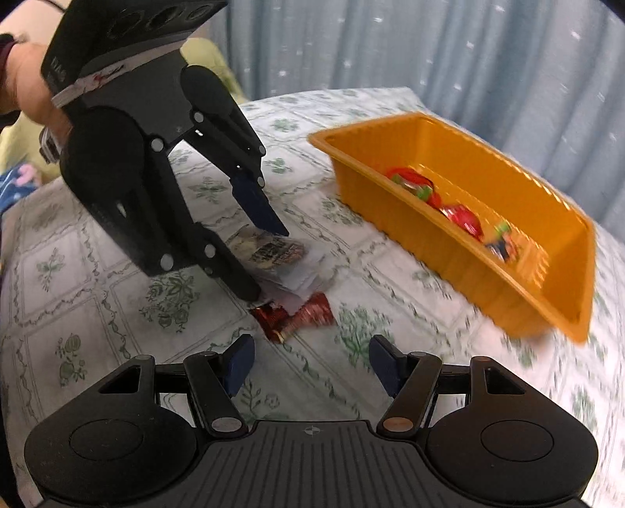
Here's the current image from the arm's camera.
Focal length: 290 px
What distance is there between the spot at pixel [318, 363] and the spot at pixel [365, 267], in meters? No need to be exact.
About 0.09 meters.

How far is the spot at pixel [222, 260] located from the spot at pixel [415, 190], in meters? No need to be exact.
They're about 0.20 meters apart.

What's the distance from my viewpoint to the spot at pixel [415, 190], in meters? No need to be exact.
0.27 meters, roughly.

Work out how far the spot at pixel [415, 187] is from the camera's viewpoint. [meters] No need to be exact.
0.27 meters or so.

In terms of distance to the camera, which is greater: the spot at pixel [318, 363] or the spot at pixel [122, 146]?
The spot at pixel [318, 363] is the farther one.

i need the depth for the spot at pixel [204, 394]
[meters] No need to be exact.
I'd estimate 0.07 meters.

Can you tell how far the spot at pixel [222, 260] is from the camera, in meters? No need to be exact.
It's roughly 0.16 meters from the lens.

